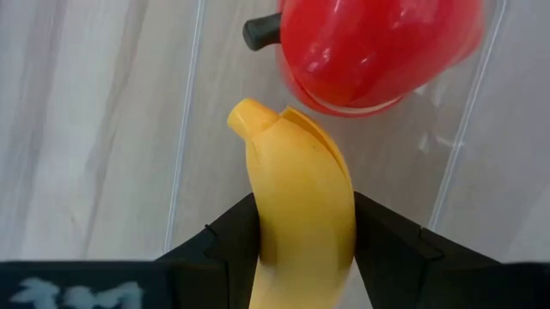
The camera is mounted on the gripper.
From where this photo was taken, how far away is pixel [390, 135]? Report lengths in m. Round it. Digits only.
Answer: 0.12
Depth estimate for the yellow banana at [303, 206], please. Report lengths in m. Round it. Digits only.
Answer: 0.08
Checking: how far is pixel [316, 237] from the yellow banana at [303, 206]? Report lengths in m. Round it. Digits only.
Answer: 0.01
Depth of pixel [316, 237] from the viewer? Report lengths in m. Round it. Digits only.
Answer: 0.09
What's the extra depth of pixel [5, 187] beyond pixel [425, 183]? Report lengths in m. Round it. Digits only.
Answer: 0.05
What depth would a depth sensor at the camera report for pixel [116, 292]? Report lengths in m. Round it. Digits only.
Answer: 0.04
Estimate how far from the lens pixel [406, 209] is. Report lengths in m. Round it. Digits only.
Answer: 0.12
